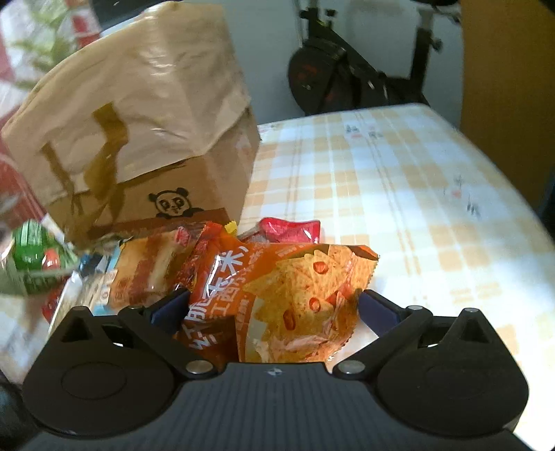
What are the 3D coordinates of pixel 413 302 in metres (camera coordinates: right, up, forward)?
(0.096, -0.051, 0.155)

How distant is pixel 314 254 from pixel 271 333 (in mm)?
38

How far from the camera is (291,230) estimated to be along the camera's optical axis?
217 mm

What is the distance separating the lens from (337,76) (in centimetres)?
107.5

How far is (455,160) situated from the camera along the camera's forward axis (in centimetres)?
25.4

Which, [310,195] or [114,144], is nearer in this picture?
[114,144]

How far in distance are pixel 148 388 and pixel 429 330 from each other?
88 millimetres

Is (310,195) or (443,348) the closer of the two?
(443,348)

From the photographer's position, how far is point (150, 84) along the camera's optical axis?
0.147 m

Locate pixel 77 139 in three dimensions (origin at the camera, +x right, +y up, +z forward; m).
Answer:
(-0.184, 0.084, 0.180)

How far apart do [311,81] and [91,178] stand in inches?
52.28

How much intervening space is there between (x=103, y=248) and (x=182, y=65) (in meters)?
0.215

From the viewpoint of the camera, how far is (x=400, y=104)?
91.3 centimetres

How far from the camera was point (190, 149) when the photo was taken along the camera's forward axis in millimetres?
188

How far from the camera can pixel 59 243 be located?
266mm

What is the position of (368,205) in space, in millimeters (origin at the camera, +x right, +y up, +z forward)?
(90, 23, 236)

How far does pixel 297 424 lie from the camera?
0.126 ft

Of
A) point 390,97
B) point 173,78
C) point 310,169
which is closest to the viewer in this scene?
point 173,78

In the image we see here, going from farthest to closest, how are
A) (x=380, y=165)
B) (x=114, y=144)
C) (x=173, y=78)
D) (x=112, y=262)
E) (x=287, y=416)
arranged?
(x=380, y=165) → (x=112, y=262) → (x=114, y=144) → (x=173, y=78) → (x=287, y=416)

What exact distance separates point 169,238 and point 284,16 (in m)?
1.633

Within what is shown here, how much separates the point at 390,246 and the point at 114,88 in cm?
25.1

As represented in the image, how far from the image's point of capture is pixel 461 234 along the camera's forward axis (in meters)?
0.180

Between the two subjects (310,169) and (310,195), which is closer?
(310,195)
